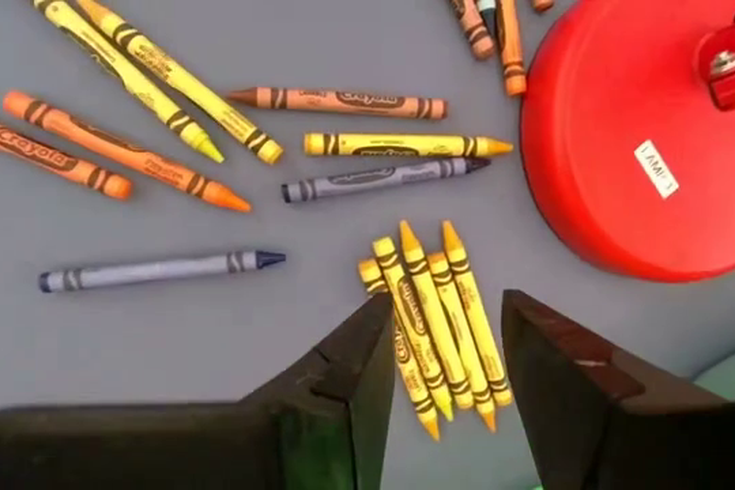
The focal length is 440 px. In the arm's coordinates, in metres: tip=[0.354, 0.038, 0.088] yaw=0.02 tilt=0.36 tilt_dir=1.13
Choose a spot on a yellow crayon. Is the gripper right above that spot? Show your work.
Yellow crayon: pixel (123, 33)
Going straight down, the gripper lands at: (399, 280)
Offset right in the image ≈ -0.107 m
Offset up in the image ≈ 0.096 m
Image right, in the arm's axes = (cos(yaw), sin(yaw)) = (cos(0.02), sin(0.02)) = (1.000, 0.020)
Image up, in the arm's axes = (-sin(yaw), cos(yaw)) = (-0.020, 1.000)
Move = offset right × image right + offset up × image up = -0.107 × (1.000, 0.020) + 0.096 × (-0.020, 1.000) = (-0.109, 0.094) m
Goal = tip + move = (0.354, 0.038) + (-0.109, 0.094) = (0.245, 0.132) m
Distance to move = √((-0.109)² + 0.094²) = 0.144 m
Lined up (within 0.02 m)? 0.144 ≥ 0.02, so no
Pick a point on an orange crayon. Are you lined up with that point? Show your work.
Orange crayon: pixel (22, 106)
Going straight down, the gripper lands at: (399, 280)
Offset right in the image ≈ -0.141 m
Offset up in the image ≈ 0.067 m
Image right, in the arm's axes = (cos(yaw), sin(yaw)) = (cos(0.02), sin(0.02)) = (1.000, 0.020)
Image up, in the arm's axes = (-sin(yaw), cos(yaw)) = (-0.020, 1.000)
Move = offset right × image right + offset up × image up = -0.141 × (1.000, 0.020) + 0.067 × (-0.020, 1.000) = (-0.142, 0.064) m
Goal = tip + move = (0.354, 0.038) + (-0.142, 0.064) = (0.212, 0.102) m
Distance to move = √((-0.142)² + 0.064²) = 0.156 m
Lined up (within 0.02 m)? 0.156 ≥ 0.02, so no
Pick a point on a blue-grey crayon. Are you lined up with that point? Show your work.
Blue-grey crayon: pixel (74, 279)
Going straight down, the gripper lands at: (399, 280)
Offset right in the image ≈ -0.128 m
Offset up in the image ≈ 0.003 m
Image right, in the arm's axes = (cos(yaw), sin(yaw)) = (cos(0.02), sin(0.02)) = (1.000, 0.020)
Image up, in the arm's axes = (-sin(yaw), cos(yaw)) = (-0.020, 1.000)
Move = offset right × image right + offset up × image up = -0.128 × (1.000, 0.020) + 0.003 × (-0.020, 1.000) = (-0.128, 0.000) m
Goal = tip + move = (0.354, 0.038) + (-0.128, 0.000) = (0.226, 0.038) m
Distance to move = √((-0.128)² + 0.000²) = 0.128 m
Lined up (within 0.02 m)? 0.128 ≥ 0.02, so no
